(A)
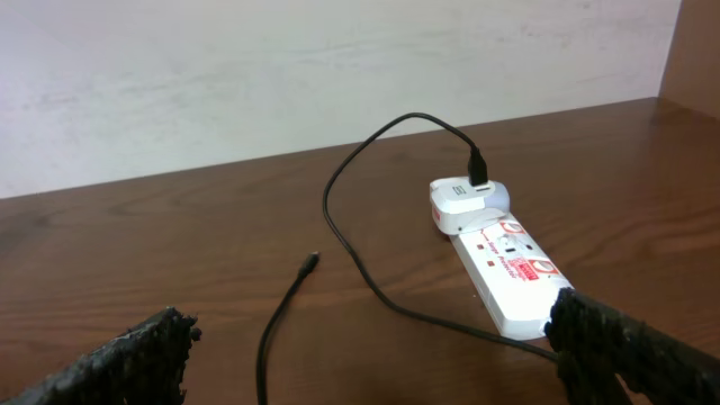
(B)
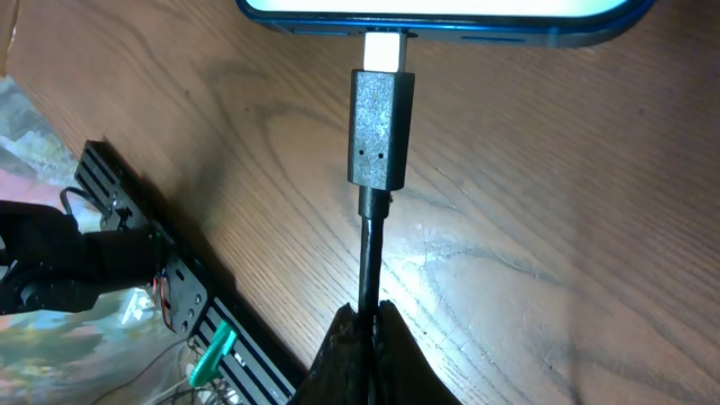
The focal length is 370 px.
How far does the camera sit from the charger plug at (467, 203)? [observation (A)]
12.9 inches

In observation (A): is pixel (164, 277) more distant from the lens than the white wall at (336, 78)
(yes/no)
no

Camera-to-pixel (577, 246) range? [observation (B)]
8.9 inches

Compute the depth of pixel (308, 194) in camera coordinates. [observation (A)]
19.4 inches

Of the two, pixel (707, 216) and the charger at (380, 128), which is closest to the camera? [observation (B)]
the charger at (380, 128)

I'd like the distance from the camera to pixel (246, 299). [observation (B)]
14.4 inches

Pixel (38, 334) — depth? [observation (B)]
43.1 inches

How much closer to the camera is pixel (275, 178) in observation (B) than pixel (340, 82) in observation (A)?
8.5 inches

